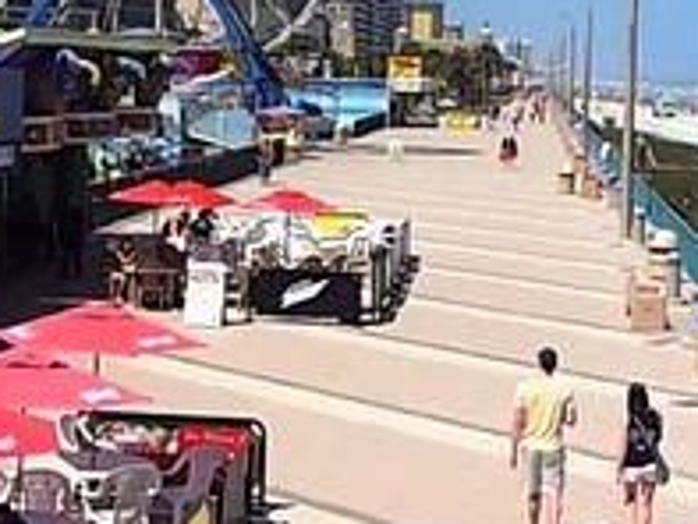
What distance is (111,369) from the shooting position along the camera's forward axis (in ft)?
75.0

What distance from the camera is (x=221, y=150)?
63402 mm

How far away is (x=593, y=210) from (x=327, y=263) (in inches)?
987

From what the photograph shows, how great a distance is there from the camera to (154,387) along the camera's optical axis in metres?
21.3

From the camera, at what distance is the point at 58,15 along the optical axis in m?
59.7

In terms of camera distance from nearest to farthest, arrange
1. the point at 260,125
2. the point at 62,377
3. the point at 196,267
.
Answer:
the point at 62,377
the point at 196,267
the point at 260,125

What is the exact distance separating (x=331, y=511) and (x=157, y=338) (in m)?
1.90

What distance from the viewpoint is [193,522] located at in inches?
492

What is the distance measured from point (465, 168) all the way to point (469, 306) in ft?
131

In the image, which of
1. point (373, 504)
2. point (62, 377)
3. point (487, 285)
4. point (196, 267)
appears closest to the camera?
point (62, 377)

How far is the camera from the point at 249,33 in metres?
67.5

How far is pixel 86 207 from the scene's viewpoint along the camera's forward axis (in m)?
35.1

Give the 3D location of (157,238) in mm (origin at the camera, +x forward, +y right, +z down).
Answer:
(28652, -2687, -324)

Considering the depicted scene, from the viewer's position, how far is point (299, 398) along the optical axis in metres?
21.1

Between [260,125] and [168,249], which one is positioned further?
[260,125]

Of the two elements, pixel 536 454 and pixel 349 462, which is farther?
pixel 349 462

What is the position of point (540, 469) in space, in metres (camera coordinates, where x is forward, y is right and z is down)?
(14.57, 1.35, 1.47)

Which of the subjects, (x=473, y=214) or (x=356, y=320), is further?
(x=473, y=214)

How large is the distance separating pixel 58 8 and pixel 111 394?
153 ft

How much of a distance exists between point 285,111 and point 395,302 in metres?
39.2

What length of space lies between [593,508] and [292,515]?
2.47 m

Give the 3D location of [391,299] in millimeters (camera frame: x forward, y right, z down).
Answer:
(29978, 618, 543)

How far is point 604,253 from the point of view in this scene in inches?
1582
